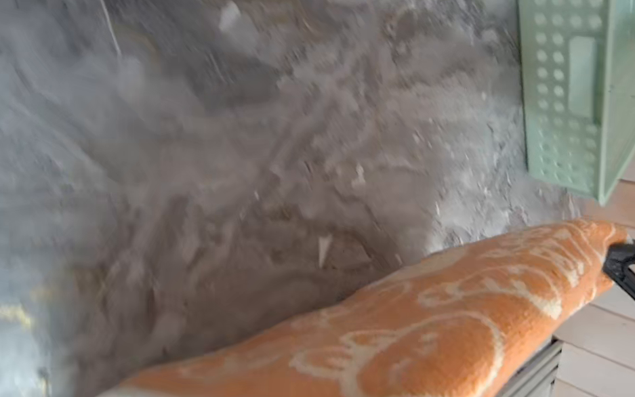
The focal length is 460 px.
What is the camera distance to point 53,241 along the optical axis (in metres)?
0.19

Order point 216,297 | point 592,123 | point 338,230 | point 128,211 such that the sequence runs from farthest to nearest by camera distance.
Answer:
point 592,123 → point 338,230 → point 216,297 → point 128,211

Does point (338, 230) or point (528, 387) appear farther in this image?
point (528, 387)

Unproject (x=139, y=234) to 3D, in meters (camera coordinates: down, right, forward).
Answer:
(0.015, -0.074, 0.207)

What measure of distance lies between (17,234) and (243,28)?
117 mm

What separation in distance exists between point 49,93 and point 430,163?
241 mm

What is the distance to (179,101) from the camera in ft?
0.68

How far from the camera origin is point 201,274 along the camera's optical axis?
0.23 metres

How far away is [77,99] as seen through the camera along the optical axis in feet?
0.60

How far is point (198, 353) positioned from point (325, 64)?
0.16m

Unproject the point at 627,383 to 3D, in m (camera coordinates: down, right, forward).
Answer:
(0.289, 0.516, 0.671)

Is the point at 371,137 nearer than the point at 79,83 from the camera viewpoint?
No

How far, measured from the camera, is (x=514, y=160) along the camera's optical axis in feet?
1.44

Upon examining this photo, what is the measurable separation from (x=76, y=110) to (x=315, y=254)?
14.3cm

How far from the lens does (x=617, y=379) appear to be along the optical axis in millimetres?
684

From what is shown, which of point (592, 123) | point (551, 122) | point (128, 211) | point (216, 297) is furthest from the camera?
point (551, 122)

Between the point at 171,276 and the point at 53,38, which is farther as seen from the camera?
the point at 171,276

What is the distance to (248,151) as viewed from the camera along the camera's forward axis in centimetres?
23.4

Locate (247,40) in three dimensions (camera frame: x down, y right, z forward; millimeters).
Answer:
(-66, -30, 221)

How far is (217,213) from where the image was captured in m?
0.23

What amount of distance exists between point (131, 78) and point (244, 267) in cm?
10.0

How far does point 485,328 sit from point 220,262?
13.9 centimetres

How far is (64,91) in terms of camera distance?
180 mm
